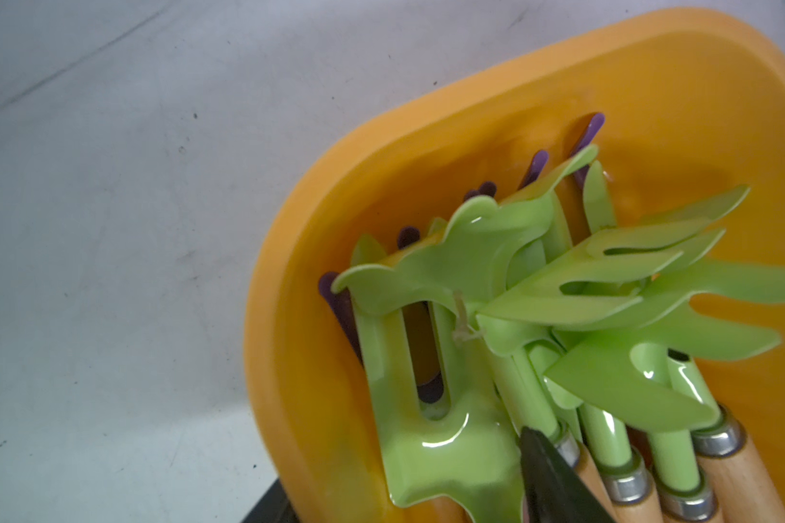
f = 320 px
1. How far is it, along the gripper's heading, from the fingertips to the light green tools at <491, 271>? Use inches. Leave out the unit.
0.9
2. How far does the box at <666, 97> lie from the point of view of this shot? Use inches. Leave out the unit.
3.7
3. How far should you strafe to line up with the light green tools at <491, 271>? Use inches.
right 0.9
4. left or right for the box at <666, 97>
right
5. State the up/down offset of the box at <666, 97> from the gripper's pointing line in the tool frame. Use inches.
up 3.4
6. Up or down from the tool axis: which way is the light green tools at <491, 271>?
up
